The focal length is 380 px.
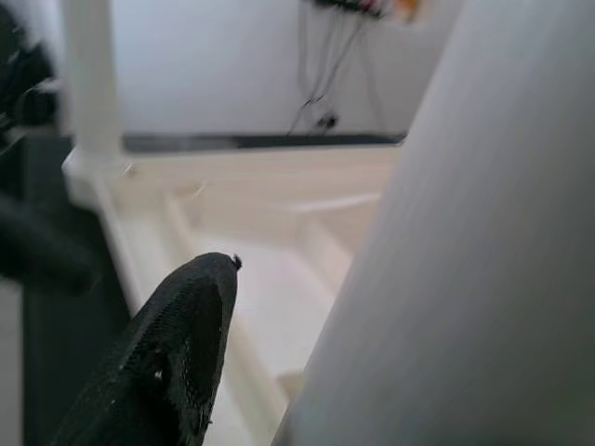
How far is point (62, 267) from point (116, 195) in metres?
0.206

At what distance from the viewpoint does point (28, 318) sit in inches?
9.45

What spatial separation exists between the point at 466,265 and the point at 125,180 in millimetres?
319

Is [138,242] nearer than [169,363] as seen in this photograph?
No

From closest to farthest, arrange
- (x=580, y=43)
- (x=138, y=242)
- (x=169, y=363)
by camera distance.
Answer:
(x=580, y=43) → (x=169, y=363) → (x=138, y=242)

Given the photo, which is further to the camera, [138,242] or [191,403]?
[138,242]

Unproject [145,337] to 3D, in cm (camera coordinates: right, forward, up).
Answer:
(-2.5, 6.4, -2.0)

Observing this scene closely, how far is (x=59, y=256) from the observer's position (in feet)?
0.382

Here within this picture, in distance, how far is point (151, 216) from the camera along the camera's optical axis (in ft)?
0.991

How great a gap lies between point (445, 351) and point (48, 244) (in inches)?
4.49

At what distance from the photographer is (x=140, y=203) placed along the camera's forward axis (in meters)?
0.309

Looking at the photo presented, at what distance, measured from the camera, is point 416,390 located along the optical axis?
0.060 meters

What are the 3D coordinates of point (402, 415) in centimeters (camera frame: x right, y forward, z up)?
(1.8, 6.2, -3.3)

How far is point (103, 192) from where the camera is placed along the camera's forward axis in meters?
0.302

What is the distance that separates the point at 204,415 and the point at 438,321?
0.048 meters

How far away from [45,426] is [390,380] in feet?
0.695

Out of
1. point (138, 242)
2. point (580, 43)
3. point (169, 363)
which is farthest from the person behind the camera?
point (138, 242)

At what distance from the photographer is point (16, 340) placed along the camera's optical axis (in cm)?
23.2

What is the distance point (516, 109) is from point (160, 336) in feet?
0.208

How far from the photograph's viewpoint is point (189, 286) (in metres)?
0.078

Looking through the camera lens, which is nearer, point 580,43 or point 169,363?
point 580,43

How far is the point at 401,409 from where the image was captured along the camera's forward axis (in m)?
0.062

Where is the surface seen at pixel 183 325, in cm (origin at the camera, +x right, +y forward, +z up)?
(-2.1, 7.1, -2.0)
